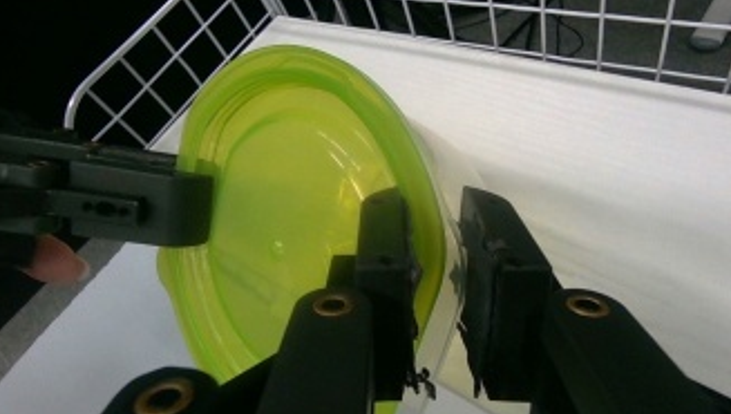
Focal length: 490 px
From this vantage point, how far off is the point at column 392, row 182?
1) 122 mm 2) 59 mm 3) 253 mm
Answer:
1) 122 mm
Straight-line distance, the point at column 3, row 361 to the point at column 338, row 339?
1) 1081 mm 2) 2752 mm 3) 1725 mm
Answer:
3) 1725 mm
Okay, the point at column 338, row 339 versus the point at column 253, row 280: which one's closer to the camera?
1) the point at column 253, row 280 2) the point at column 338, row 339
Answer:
2) the point at column 338, row 339
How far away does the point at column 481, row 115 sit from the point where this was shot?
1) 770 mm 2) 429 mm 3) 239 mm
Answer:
3) 239 mm
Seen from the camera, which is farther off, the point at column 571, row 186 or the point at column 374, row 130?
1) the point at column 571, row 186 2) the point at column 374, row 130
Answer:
1) the point at column 571, row 186
